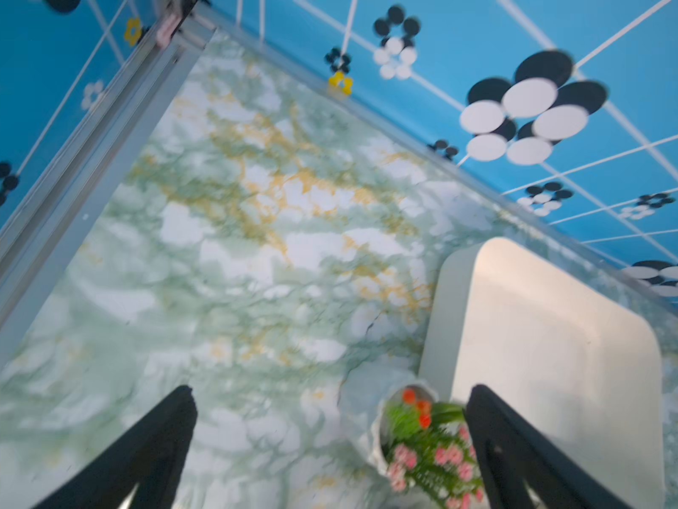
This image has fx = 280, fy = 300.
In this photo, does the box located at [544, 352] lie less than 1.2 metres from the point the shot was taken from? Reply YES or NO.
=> YES
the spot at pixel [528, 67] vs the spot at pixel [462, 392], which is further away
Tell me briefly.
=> The spot at pixel [462, 392] is the more distant one.
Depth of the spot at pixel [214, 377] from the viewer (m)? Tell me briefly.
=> That's 0.295 metres.
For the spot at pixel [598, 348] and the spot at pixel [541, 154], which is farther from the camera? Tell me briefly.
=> The spot at pixel [598, 348], by depth.
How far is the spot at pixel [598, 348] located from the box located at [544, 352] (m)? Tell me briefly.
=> Around 0.106 metres.
